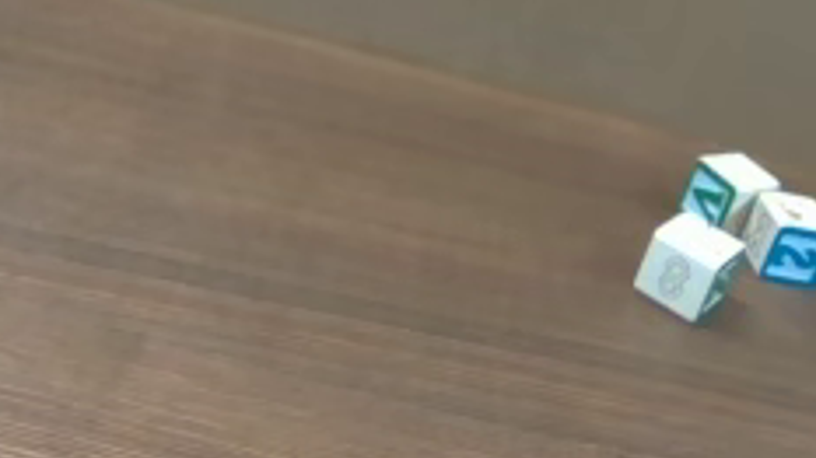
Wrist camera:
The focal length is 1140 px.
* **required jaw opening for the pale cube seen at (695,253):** 3.5cm.
